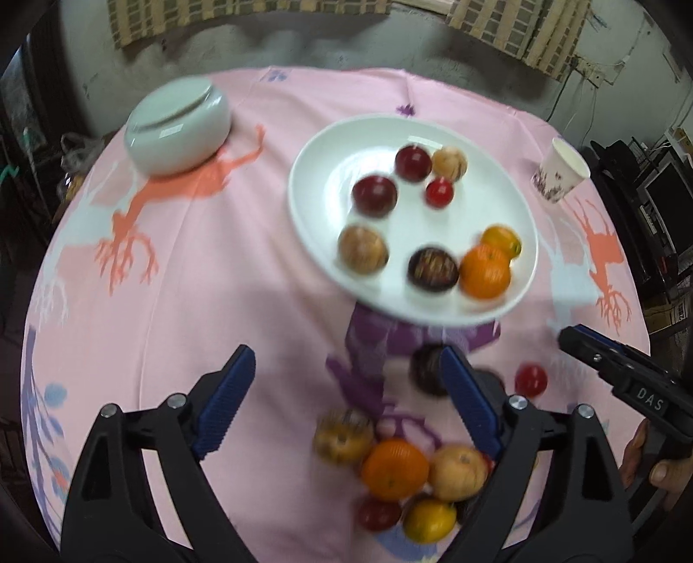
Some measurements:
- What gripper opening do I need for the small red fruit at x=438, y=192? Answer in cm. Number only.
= 2.8
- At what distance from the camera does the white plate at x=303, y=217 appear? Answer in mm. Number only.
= 209
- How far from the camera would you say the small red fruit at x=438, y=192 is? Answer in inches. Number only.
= 9.6
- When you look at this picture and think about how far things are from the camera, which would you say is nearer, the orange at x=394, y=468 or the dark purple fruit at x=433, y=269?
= orange
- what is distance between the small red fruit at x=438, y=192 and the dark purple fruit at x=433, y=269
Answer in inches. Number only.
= 3.6
